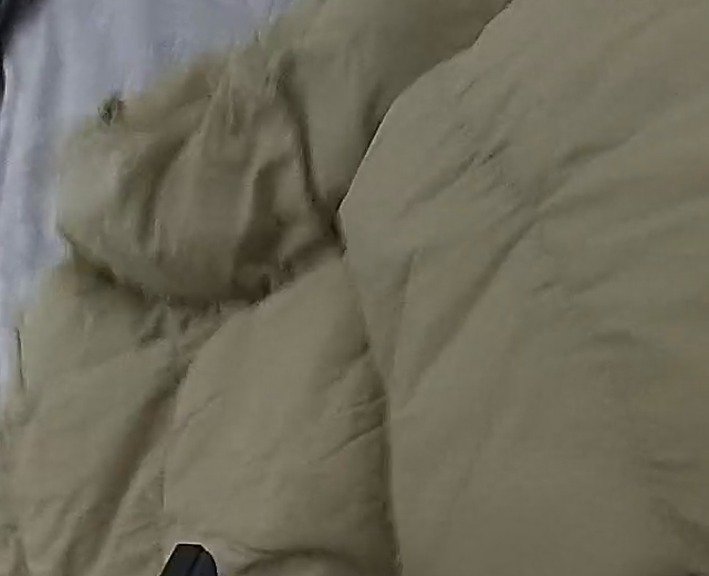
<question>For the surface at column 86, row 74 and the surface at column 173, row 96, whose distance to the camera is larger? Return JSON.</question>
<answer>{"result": "surface at column 86, row 74"}</answer>
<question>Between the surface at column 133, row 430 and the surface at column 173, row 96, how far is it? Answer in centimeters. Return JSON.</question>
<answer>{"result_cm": 15.1}</answer>
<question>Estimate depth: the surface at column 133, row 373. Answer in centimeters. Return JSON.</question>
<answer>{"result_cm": 25.8}</answer>
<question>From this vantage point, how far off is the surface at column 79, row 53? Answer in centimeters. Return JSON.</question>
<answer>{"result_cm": 52.6}</answer>
